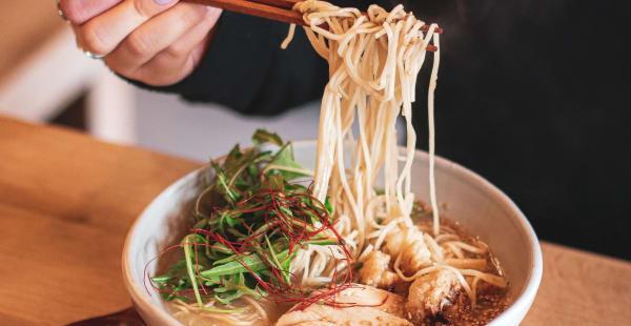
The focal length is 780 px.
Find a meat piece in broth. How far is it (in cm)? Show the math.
Location: (432, 294)
Edge pixels: (407, 313), (456, 277)
Apparent size = sqrt((456 - 407)**2 + (313 - 277)**2) = 61 px
True size ~ 2.9 cm
Distance from the camera = focal length * true size / apparent size = 780 * 2.9 / 61 = 37.1 cm
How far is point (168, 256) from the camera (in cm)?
40.0
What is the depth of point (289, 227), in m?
0.390
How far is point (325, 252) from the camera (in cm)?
40.2
